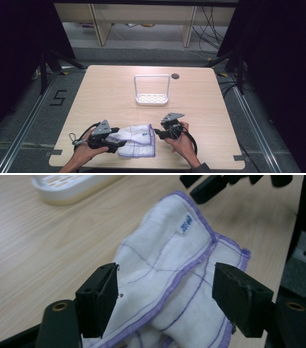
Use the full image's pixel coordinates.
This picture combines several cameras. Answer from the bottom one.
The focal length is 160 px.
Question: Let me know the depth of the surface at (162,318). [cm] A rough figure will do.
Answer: ~13 centimeters

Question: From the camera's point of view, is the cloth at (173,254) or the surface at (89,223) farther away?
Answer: the surface at (89,223)

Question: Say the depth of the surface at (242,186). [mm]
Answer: ~310 millimeters

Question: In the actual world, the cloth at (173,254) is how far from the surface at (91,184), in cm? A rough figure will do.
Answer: ~18 centimeters

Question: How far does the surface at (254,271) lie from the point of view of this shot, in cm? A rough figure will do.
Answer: ~19 centimeters

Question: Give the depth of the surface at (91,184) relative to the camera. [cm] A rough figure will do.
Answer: ~25 centimeters

